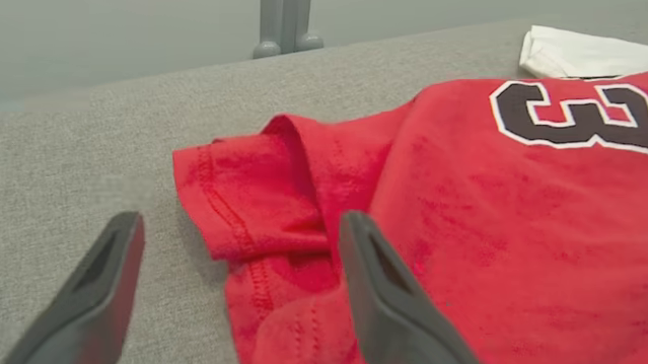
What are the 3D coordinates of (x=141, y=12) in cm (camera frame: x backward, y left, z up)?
(-57.7, 21.9, 20.7)

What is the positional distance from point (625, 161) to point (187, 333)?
222 mm

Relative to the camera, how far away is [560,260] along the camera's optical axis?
0.217 m

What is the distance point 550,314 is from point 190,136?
191mm

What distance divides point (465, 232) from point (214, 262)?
0.343 feet

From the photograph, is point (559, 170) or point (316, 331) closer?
point (316, 331)

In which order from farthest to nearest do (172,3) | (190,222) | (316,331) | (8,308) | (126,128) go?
1. (172,3)
2. (126,128)
3. (190,222)
4. (8,308)
5. (316,331)

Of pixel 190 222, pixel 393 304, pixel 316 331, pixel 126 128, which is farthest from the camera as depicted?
pixel 126 128

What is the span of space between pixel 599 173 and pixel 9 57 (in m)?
0.580

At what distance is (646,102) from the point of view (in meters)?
0.284

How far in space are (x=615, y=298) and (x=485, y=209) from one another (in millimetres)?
55

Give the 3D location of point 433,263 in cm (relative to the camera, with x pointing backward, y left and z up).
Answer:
(-20.5, -4.2, -3.2)

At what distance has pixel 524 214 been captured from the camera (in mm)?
236

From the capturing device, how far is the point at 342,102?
0.321 metres

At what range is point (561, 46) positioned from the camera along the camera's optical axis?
41.7 cm

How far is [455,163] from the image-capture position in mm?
236

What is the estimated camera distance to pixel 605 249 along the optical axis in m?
0.220

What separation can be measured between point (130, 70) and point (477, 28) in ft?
1.332

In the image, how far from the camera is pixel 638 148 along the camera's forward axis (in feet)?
0.895

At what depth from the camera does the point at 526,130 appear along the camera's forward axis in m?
0.267

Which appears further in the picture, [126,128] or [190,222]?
[126,128]

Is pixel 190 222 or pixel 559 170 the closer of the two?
pixel 190 222

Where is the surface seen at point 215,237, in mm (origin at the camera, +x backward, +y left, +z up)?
(-190, 42, -22)
